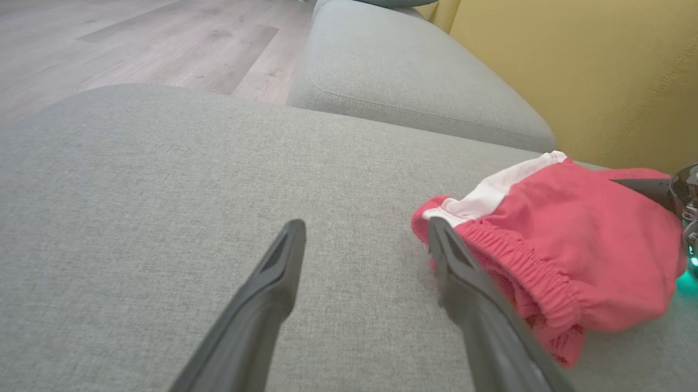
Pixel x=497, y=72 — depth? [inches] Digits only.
38.1

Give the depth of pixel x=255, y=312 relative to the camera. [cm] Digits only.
7.3

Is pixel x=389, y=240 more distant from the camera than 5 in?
yes

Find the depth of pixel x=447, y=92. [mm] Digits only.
610

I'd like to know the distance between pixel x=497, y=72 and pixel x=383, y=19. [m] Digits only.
0.427

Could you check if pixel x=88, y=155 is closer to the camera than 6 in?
no

